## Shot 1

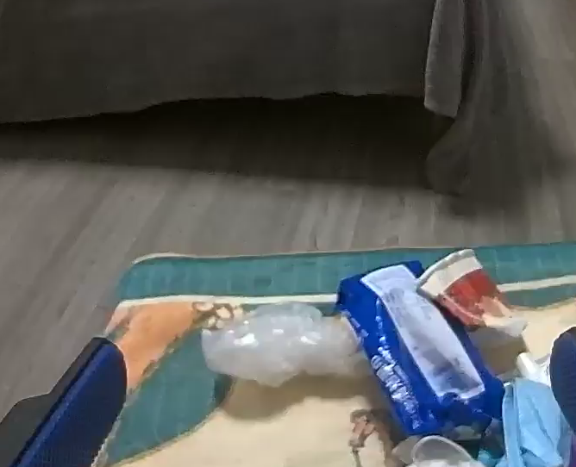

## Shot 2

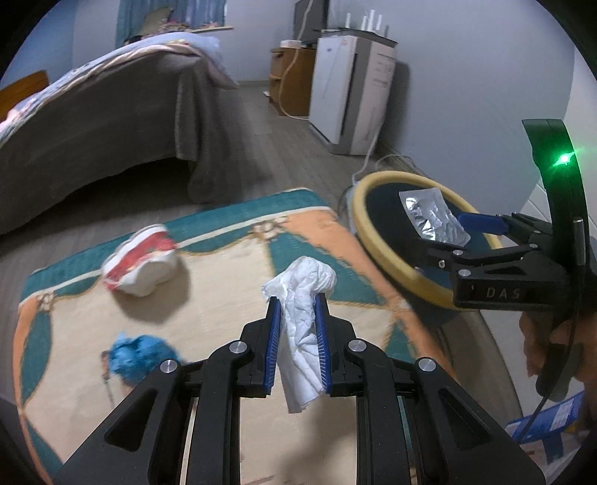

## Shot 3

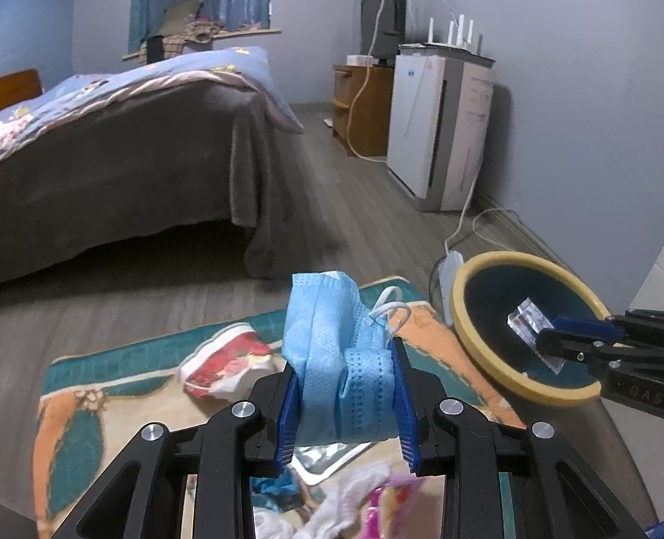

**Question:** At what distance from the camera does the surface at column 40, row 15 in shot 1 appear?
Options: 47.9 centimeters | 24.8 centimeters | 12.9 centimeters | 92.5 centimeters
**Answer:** 92.5 centimeters

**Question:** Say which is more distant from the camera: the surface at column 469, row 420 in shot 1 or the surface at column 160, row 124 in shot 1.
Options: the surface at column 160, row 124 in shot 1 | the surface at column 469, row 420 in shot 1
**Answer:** the surface at column 160, row 124 in shot 1

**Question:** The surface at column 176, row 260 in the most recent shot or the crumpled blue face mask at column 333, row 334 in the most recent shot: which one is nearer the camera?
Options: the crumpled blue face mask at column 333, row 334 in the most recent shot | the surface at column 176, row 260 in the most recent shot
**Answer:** the crumpled blue face mask at column 333, row 334 in the most recent shot

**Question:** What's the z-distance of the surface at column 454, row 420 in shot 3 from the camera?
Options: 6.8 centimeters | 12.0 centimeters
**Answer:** 6.8 centimeters

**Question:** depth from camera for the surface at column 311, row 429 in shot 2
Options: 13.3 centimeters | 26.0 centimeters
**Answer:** 13.3 centimeters

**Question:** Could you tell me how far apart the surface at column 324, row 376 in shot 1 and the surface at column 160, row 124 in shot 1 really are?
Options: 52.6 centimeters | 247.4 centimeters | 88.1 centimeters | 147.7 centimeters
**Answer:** 88.1 centimeters

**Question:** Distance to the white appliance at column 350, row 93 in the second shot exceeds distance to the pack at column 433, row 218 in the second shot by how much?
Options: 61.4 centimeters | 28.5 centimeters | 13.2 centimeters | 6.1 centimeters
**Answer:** 61.4 centimeters

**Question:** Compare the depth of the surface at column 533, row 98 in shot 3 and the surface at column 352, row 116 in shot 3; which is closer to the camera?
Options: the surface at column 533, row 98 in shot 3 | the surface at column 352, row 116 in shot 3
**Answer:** the surface at column 533, row 98 in shot 3

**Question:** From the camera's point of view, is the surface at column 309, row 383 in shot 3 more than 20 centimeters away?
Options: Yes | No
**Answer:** No

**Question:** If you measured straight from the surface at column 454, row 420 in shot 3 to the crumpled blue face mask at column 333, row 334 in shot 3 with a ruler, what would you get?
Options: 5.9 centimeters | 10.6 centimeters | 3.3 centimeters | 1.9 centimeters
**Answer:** 5.9 centimeters

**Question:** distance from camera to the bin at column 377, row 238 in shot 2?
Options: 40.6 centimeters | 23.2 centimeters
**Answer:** 23.2 centimeters

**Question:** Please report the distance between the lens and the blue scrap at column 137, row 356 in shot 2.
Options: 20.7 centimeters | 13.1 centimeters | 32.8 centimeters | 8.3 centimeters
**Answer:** 13.1 centimeters

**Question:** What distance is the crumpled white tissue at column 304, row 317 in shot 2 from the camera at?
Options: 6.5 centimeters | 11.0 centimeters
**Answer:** 11.0 centimeters

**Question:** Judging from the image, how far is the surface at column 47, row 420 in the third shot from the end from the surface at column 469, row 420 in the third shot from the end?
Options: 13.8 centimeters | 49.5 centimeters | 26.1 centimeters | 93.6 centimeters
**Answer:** 26.1 centimeters

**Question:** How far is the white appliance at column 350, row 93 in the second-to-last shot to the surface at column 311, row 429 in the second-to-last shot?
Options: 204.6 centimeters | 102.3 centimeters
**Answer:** 102.3 centimeters

